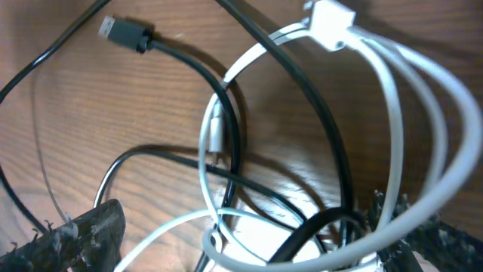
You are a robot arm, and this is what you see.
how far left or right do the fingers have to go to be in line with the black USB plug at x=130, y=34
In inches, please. 2.5 in left, approximately.
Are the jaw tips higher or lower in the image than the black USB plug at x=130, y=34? In the image, the jaw tips appear lower than the black USB plug at x=130, y=34.
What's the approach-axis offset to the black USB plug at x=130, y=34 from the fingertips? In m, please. Around 0.080 m forward.
